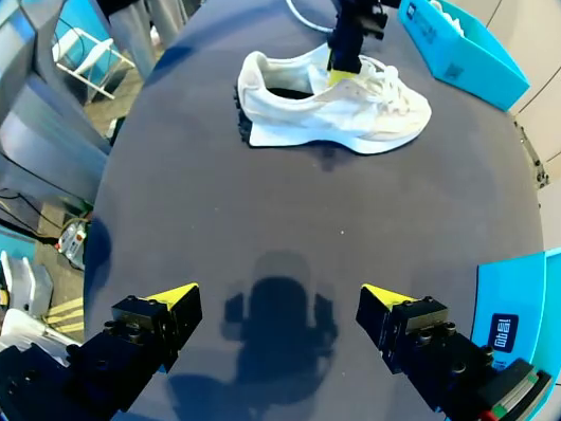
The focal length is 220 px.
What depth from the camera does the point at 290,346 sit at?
9.20 inches

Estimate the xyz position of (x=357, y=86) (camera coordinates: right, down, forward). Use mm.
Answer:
(83, -133, 203)

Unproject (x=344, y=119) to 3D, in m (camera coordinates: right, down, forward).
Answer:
(0.078, -0.111, 0.246)

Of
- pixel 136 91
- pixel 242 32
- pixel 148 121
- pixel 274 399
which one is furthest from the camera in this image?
pixel 136 91

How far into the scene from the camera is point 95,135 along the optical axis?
0.524 meters

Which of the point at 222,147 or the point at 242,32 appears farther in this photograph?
the point at 242,32

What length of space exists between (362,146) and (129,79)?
2.184 metres

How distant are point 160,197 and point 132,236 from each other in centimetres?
7.3

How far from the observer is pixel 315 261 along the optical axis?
0.261 m

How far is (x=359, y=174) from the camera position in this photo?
0.290 meters

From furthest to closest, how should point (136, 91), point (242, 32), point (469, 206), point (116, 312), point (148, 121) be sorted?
1. point (136, 91)
2. point (242, 32)
3. point (148, 121)
4. point (469, 206)
5. point (116, 312)

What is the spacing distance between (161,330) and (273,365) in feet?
0.711

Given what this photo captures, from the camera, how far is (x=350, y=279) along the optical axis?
0.254 m

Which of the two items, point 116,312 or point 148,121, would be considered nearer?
point 116,312

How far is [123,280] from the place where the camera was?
25.5cm

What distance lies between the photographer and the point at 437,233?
0.264 m

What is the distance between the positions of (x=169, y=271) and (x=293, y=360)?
19.4cm

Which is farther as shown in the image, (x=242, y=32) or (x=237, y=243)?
(x=242, y=32)

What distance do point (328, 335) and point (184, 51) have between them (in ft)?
2.004

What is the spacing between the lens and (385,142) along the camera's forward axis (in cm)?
27.4

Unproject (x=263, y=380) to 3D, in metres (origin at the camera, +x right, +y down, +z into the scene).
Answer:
(-0.022, 0.214, 0.221)

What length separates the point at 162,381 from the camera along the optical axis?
215 millimetres
